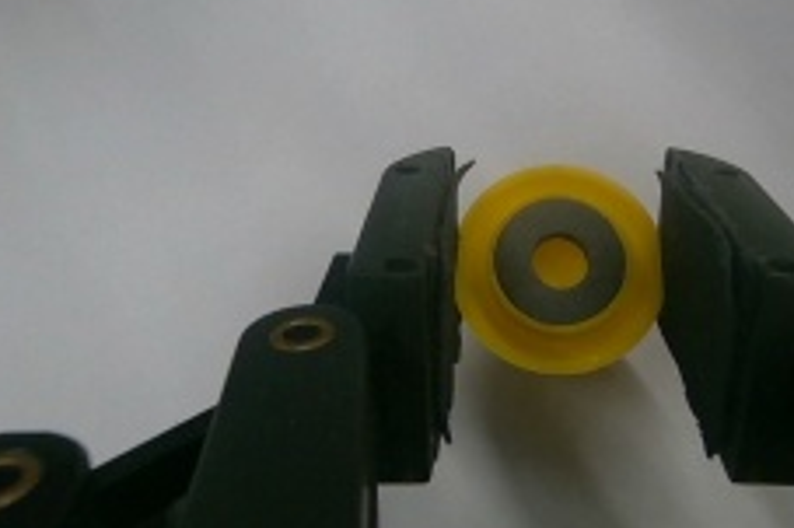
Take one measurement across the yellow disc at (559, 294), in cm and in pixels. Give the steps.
Actual size ≈ 2.4 cm
Endpoints: (559, 166), (559, 372)
Size in the image = 372 − 166 = 206 px
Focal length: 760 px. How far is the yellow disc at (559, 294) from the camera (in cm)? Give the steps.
Depth = focal length × actual size ÷ size in the image = 760 × 2.4 ÷ 206 = 8.9 cm
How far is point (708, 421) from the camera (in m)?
0.08
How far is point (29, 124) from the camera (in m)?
0.14
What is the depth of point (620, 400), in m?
0.12
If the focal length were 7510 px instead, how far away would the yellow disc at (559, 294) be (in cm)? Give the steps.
Depth = focal length × actual size ÷ size in the image = 7510 × 2.4 ÷ 206 = 87.5 cm
